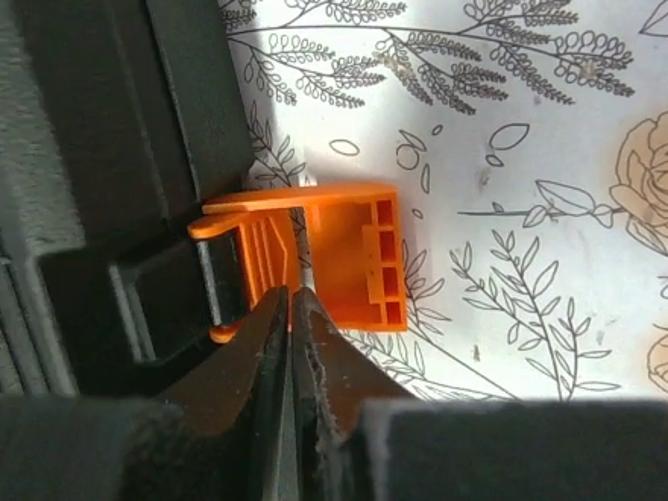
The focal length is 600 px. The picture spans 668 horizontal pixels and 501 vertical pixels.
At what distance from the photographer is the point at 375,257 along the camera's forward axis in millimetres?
144

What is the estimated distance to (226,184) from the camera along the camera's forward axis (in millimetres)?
148

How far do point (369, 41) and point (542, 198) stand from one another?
51mm

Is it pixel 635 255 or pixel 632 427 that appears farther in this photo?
pixel 635 255

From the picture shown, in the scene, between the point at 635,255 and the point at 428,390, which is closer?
the point at 635,255

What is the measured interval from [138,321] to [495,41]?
95mm

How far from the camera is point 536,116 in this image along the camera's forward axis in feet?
0.399

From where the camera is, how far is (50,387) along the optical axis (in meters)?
0.132

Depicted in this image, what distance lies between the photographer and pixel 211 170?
0.141 meters

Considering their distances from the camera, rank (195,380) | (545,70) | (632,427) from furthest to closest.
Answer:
(545,70) → (195,380) → (632,427)

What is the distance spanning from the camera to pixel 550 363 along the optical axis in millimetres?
142

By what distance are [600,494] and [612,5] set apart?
0.333 ft

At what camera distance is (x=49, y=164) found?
0.361 ft

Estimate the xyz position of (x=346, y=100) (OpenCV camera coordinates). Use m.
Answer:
(0.003, -0.036, 0.141)

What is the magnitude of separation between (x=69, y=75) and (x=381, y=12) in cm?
6.7

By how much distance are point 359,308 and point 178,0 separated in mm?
85

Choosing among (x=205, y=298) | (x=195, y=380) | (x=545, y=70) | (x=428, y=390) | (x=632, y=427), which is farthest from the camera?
(x=428, y=390)

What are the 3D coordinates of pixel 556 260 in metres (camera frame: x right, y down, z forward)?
(0.048, 0.002, 0.132)

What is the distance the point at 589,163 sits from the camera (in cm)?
12.1

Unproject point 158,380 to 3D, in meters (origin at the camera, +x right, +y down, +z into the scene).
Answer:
(-0.042, 0.031, 0.141)

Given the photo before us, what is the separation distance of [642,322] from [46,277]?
0.407 feet

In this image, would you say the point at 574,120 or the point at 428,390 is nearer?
the point at 574,120

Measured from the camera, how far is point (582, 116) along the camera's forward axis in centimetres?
11.8
